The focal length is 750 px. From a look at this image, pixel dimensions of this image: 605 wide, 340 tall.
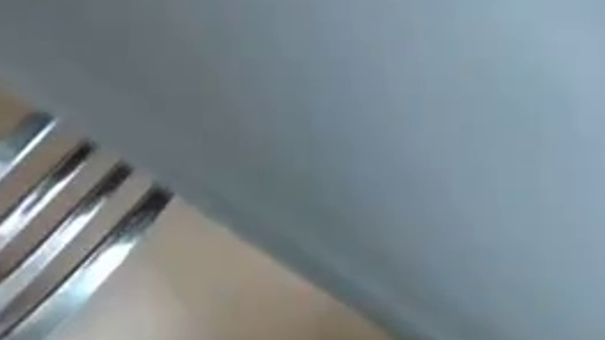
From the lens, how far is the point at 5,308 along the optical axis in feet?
0.477

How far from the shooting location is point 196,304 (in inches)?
5.68

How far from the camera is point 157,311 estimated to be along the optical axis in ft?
0.483

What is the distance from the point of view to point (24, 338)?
6.15 inches

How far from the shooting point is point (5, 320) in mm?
150

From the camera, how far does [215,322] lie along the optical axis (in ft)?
0.494

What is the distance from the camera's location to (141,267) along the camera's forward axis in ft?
0.442

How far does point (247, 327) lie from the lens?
152mm
